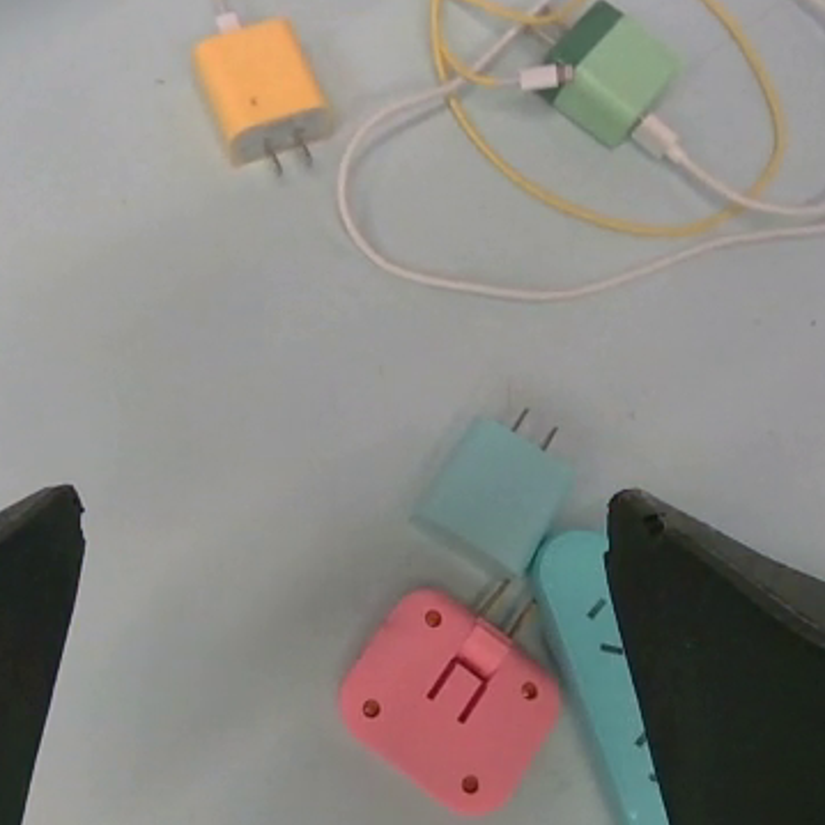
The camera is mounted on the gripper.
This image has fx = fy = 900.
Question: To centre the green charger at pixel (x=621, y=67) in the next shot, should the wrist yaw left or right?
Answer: right

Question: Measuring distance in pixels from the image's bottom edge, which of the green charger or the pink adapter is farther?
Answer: the green charger

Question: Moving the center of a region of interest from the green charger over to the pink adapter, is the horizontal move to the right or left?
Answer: left

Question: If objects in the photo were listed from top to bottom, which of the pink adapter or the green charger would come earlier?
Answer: the green charger

